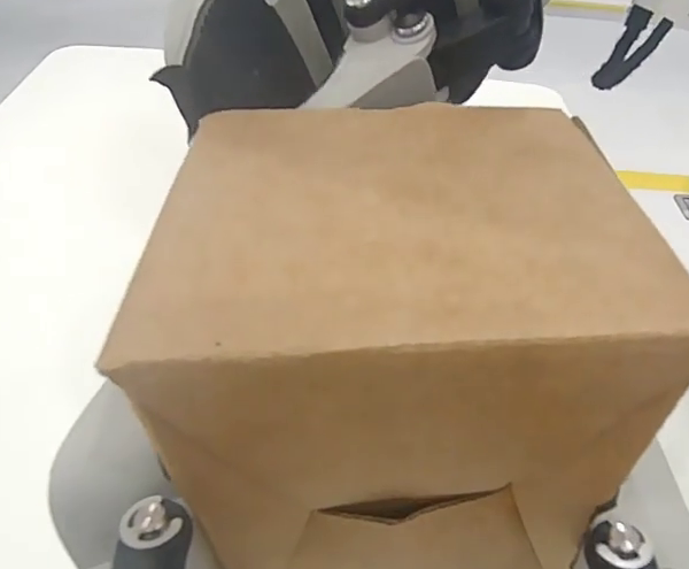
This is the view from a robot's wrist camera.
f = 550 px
What's the camera's distance to the surface at [539, 381]?
A) 16.5 inches
B) 2.6 inches
C) 4.9 inches
D) 9.0 inches
=> B
From the camera, how far is the surface at [552, 241]?
A) 2.1 inches
B) 3.1 inches
=> B
If I'm looking through this camera, how far away is the surface at [24, 299]?
A) 15.4 inches
B) 4.8 inches
C) 8.6 inches
=> A
How far does the surface at [22, 522] lie from the point of view of this shot?
A) 2.4 inches
B) 10.5 inches
C) 5.0 inches
D) 1.1 inches
=> B
How far is the surface at [637, 176] from where the picture was taken?
A) 68.0 inches
B) 102.8 inches
=> A
Straight-line distance, the surface at [24, 299] to the surface at [45, 30]?
A) 49.6 inches
B) 102.7 inches
=> B
Calculate the distance from the surface at [637, 176] to the surface at [323, 250].
A) 53.3 inches
B) 75.5 inches
=> B
